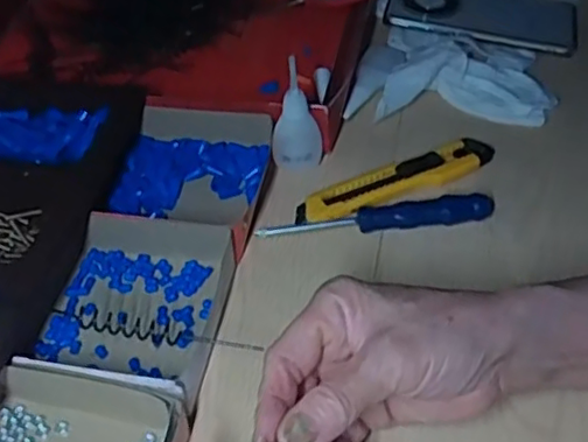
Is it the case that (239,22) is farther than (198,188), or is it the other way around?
(239,22)

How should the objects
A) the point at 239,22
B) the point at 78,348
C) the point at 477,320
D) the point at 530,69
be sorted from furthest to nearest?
the point at 239,22 > the point at 530,69 > the point at 78,348 > the point at 477,320

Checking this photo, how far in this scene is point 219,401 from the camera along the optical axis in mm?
408

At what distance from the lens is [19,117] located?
553 mm

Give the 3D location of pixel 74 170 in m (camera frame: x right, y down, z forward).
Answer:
(-0.152, -0.035, 0.495)

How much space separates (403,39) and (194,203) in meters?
0.245

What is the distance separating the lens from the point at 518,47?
613mm

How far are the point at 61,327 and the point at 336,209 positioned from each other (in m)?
0.195

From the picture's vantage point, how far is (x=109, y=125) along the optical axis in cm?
51.7

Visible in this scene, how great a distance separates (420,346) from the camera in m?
0.326

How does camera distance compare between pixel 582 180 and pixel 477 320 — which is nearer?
pixel 477 320

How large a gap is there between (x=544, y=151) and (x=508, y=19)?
15.8cm

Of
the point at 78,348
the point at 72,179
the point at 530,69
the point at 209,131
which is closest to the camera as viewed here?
the point at 78,348

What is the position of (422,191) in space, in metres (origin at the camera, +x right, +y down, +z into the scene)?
(0.090, -0.020, 0.506)

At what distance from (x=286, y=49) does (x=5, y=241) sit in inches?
11.16

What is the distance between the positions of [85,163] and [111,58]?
0.174 m

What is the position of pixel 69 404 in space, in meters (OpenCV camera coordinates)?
(-0.126, 0.103, 0.402)

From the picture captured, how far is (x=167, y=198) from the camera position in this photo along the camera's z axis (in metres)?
0.509

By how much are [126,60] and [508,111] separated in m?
0.329

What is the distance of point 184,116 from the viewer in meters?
0.533

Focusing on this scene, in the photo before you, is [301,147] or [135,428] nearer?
[135,428]

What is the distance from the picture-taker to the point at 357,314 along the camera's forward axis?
1.140 ft

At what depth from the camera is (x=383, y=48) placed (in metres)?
0.604
